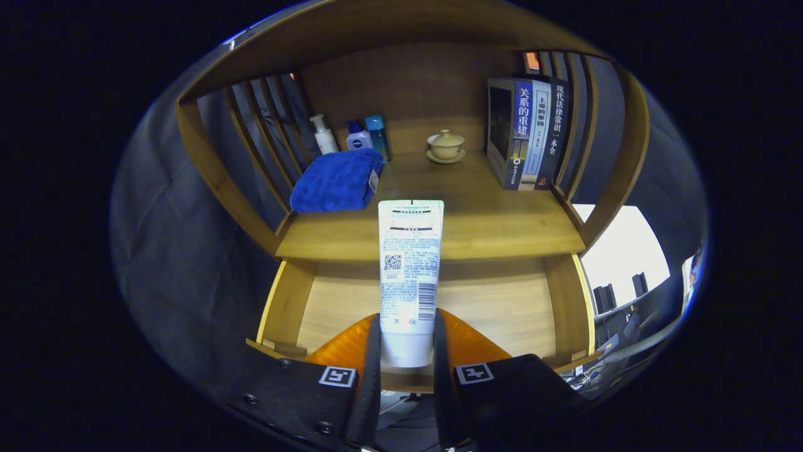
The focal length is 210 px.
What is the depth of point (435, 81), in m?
0.335
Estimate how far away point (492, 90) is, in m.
0.281
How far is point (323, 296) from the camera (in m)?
0.372
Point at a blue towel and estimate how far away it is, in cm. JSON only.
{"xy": [336, 182], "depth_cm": 35.4}
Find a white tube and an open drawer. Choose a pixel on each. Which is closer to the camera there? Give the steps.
White tube: at (409, 276), depth ≈ 11.9 cm
Open drawer: at (502, 301), depth ≈ 32.4 cm
Depths: 11.9 < 32.4
Answer: white tube
